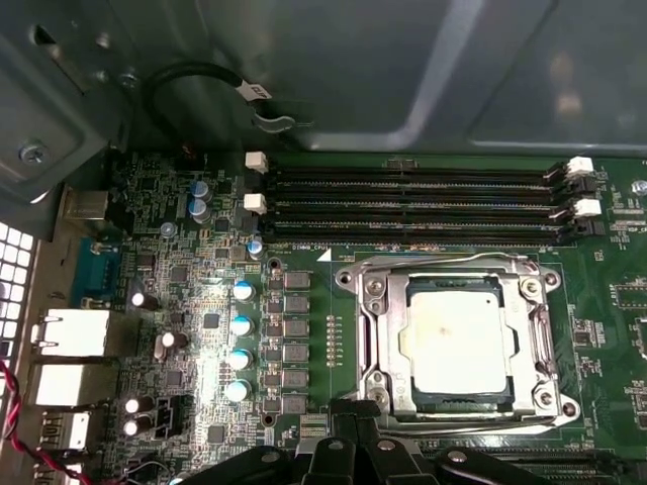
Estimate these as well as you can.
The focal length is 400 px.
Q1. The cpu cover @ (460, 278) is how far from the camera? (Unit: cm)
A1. Its depth is about 18.0 centimetres.

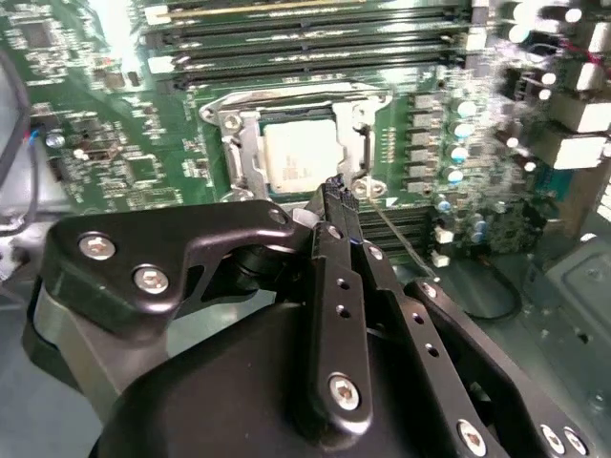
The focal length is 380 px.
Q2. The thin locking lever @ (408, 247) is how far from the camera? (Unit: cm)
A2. Its depth is about 25.3 centimetres.

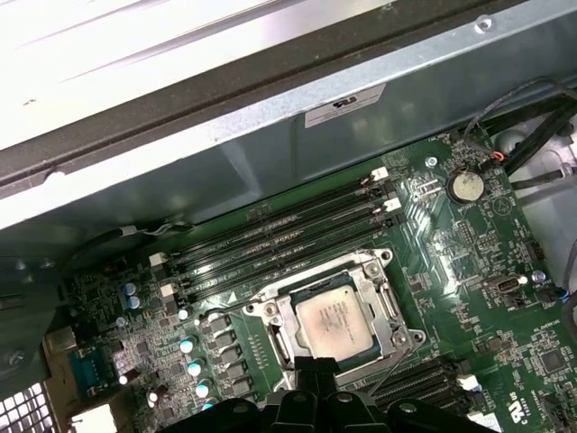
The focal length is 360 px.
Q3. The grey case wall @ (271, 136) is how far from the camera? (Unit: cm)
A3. Its depth is about 12.9 centimetres.

